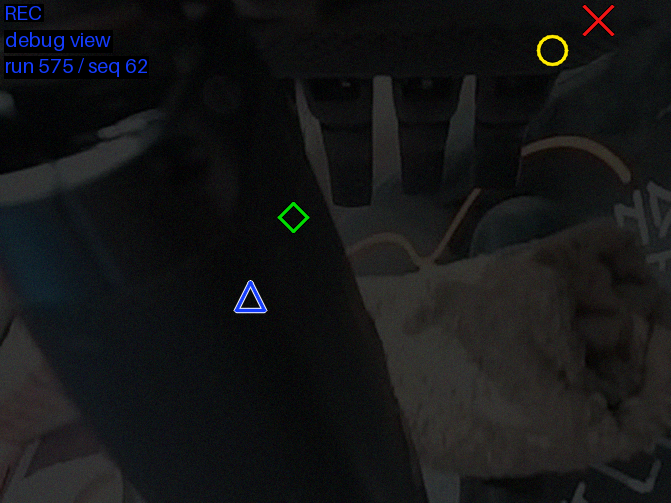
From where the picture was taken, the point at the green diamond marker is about 59 millimetres away.
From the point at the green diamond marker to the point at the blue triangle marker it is 9 millimetres.
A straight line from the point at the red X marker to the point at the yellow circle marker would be 11 millimetres long.
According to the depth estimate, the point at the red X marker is 60 millimetres from the camera.
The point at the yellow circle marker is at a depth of 71 millimetres.
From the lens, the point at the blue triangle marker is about 57 millimetres away.
